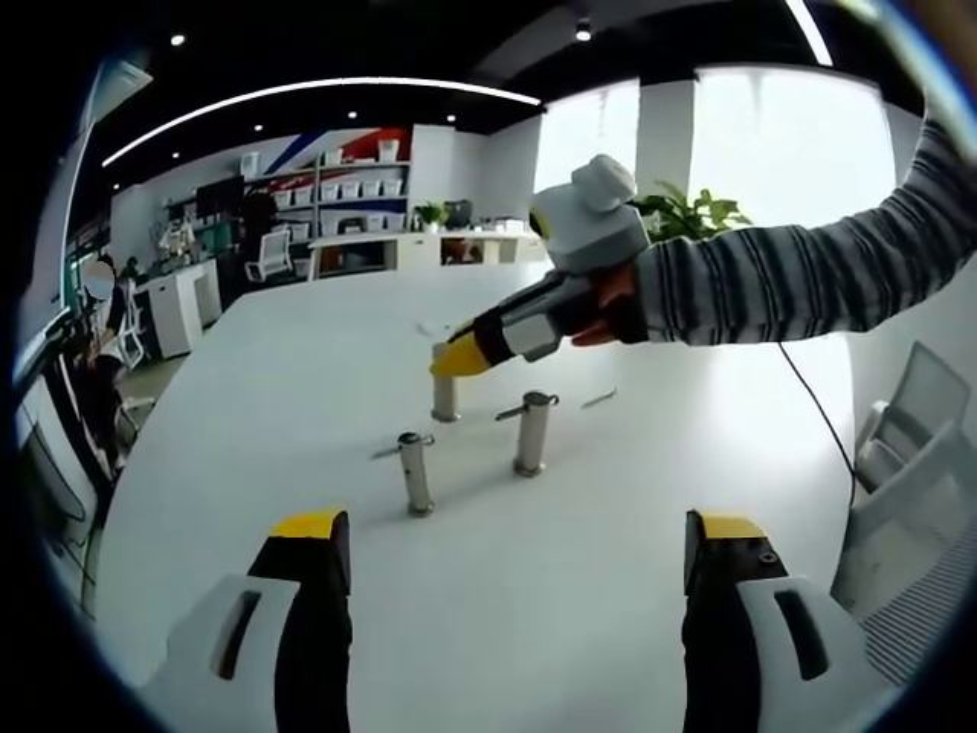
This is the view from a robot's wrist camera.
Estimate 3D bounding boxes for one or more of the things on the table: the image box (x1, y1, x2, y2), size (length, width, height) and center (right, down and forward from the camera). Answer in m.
1. metal cylinder: [398, 432, 434, 516], [0.016, 0.009, 0.063], [-0.044, 0.070, 0.189] m

